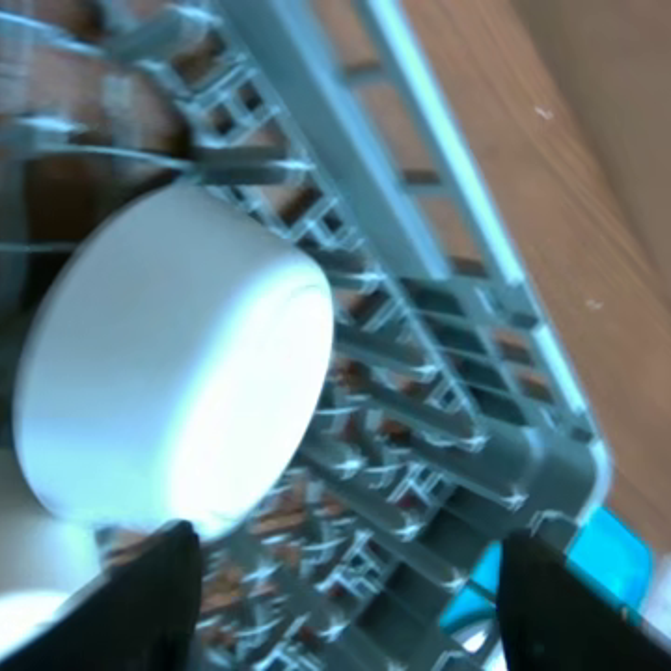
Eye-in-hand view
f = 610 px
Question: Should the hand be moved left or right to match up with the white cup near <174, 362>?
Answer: left

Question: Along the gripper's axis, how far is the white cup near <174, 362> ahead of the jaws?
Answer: 77 mm

